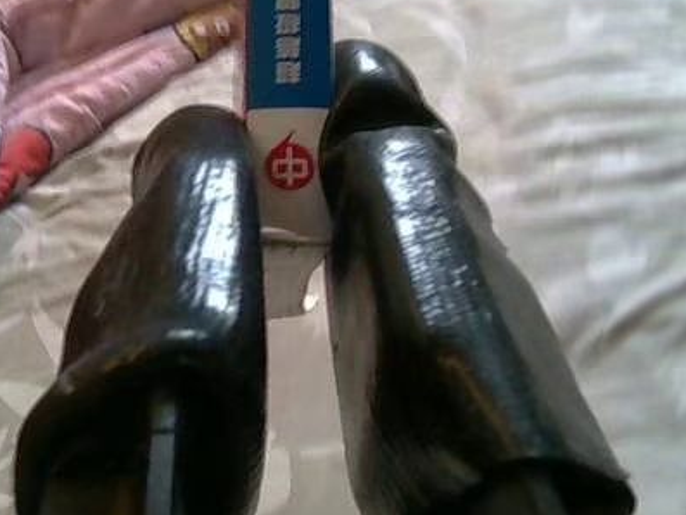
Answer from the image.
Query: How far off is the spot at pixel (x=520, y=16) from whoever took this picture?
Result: 50.0 cm, roughly.
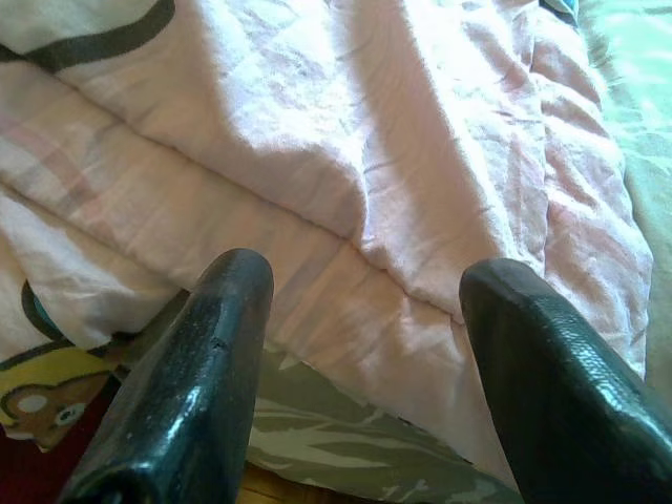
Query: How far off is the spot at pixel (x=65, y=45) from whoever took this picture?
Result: 16.8 cm, roughly.
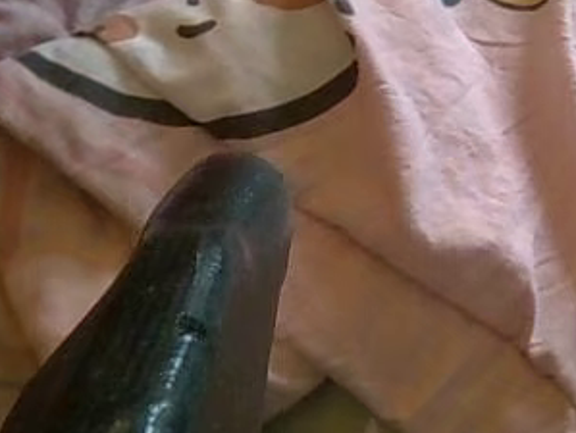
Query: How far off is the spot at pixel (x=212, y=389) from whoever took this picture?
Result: 6.7 cm, roughly.
